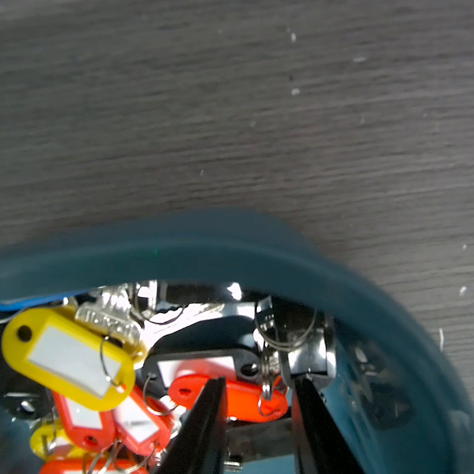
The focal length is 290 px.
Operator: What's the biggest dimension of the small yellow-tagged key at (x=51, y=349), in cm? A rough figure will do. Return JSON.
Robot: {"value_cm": 5}
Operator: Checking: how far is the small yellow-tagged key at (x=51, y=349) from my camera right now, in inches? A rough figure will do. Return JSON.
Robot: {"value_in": 4}
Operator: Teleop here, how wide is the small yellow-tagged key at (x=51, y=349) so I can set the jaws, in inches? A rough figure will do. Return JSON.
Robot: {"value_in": 1}
